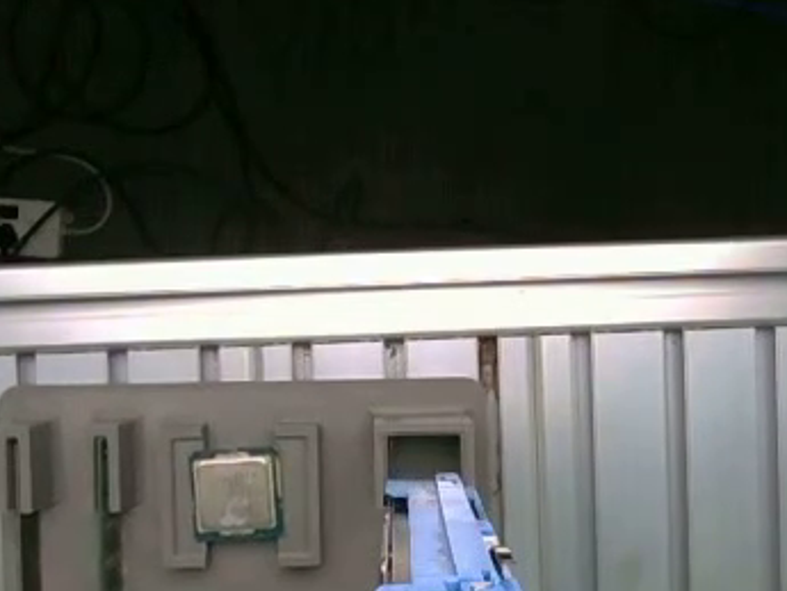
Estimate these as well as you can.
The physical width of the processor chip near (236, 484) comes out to 3.4cm.
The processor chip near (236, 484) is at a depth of 36.6cm.
